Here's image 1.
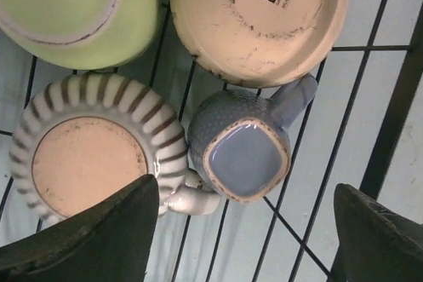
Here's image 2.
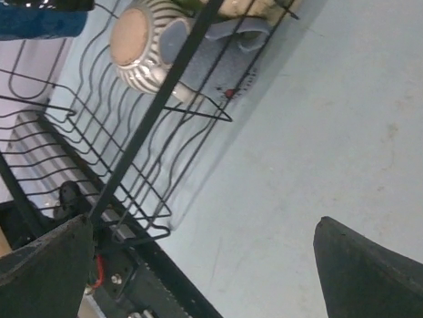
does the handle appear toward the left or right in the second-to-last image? Right.
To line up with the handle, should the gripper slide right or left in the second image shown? Left.
